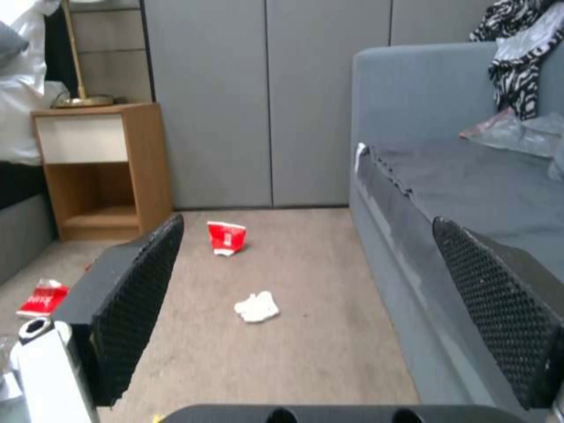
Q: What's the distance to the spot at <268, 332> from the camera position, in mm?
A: 795 mm
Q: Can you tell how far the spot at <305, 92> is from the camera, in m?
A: 1.426 m
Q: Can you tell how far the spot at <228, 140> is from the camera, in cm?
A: 152.7 cm
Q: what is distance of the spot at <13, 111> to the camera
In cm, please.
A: 111.5 cm
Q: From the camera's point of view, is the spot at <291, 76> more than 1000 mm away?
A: Yes
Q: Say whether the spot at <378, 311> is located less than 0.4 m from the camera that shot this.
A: No
